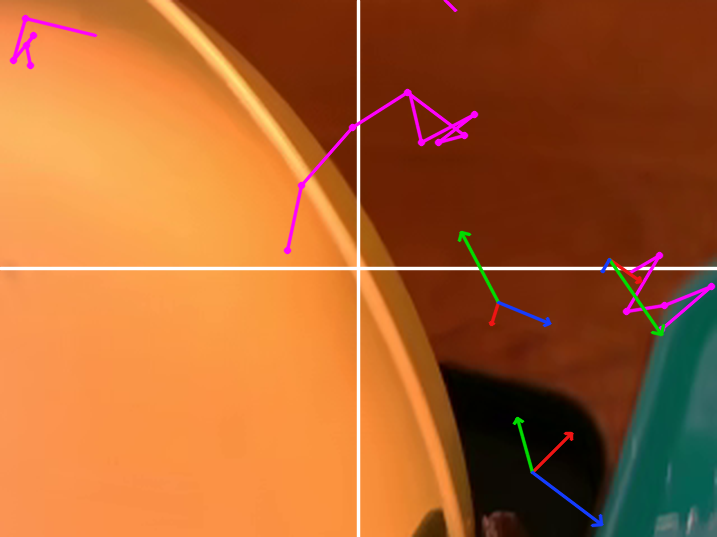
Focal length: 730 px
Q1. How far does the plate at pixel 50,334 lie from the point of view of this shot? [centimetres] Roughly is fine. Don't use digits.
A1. twelve centimetres

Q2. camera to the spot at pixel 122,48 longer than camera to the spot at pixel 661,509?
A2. no

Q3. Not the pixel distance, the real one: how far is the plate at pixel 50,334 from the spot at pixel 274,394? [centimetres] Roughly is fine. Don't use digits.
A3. four centimetres

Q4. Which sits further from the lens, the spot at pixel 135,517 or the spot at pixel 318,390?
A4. the spot at pixel 135,517

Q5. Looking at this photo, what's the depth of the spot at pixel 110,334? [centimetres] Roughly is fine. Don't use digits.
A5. twelve centimetres

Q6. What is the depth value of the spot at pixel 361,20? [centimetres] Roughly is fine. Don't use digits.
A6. forty-three centimetres

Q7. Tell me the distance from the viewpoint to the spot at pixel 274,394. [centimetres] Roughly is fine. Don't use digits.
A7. ten centimetres

